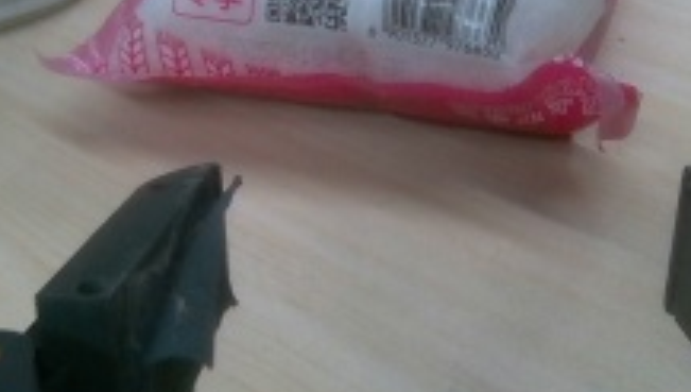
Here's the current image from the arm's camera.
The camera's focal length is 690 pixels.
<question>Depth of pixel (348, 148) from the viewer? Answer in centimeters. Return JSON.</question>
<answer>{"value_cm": 18.4}</answer>
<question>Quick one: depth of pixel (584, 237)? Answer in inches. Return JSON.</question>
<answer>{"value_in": 6.3}</answer>
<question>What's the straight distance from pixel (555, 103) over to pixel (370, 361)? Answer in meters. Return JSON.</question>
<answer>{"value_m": 0.070}</answer>
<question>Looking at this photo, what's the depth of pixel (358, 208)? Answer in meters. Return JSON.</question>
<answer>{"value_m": 0.173}</answer>
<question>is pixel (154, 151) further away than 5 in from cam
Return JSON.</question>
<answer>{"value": true}</answer>
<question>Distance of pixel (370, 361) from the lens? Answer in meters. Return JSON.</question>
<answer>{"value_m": 0.152}</answer>
